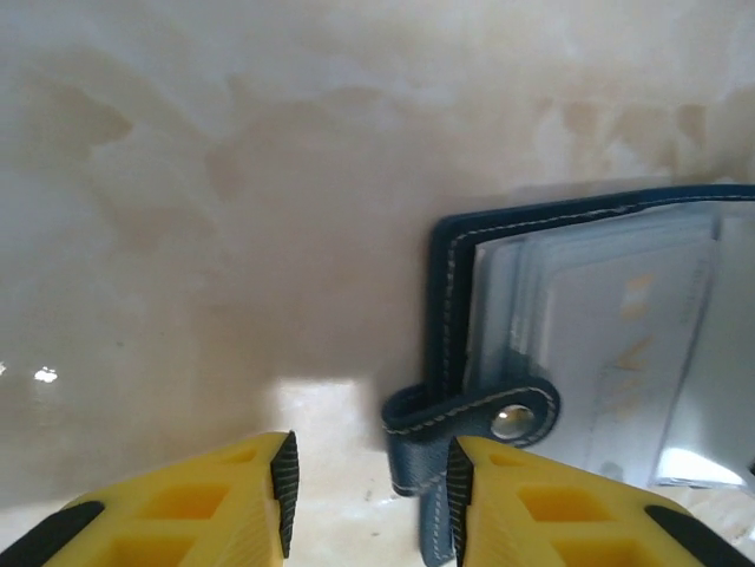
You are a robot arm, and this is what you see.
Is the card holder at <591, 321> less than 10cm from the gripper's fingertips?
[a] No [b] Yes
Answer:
[b]
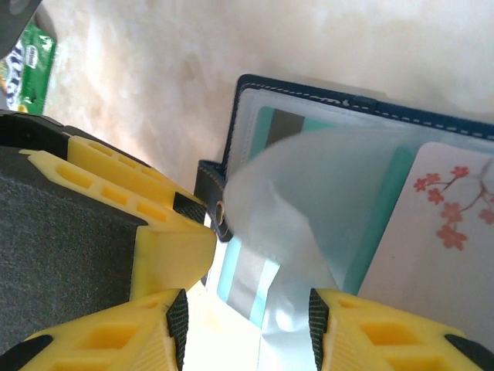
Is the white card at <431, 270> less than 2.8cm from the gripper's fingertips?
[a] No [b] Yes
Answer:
[a]
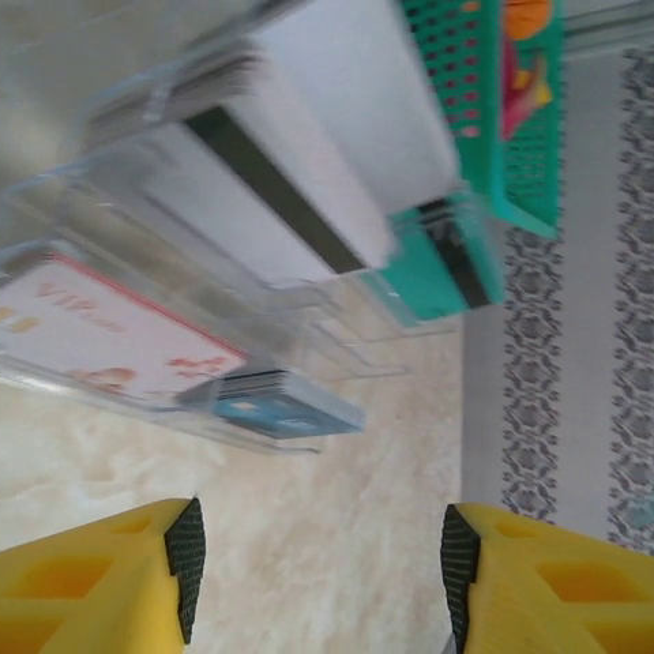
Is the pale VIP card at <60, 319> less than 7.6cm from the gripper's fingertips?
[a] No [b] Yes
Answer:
[a]
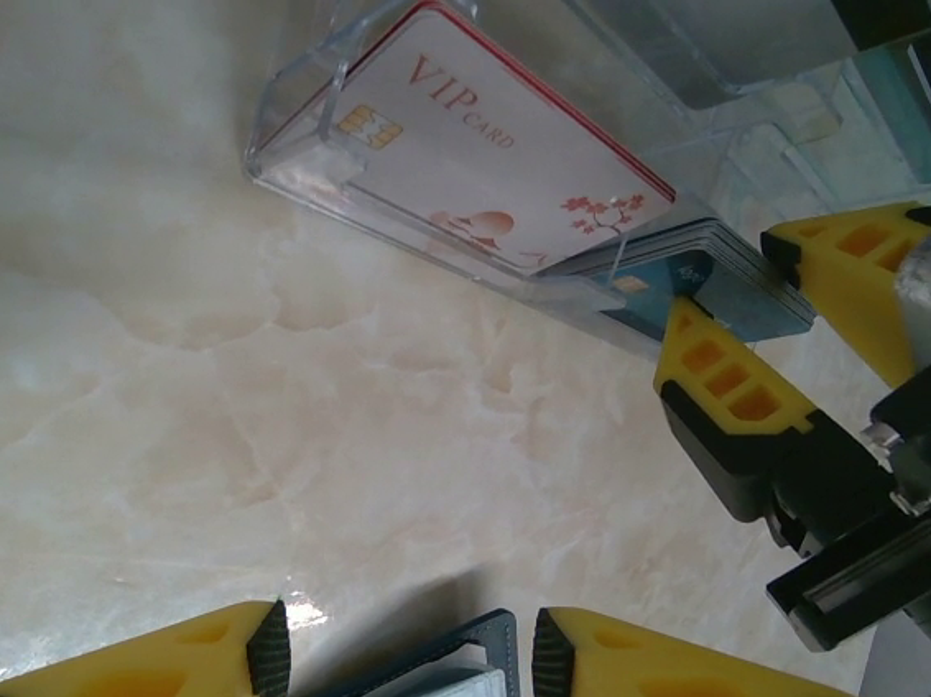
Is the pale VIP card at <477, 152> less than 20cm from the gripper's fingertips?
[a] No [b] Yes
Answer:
[b]
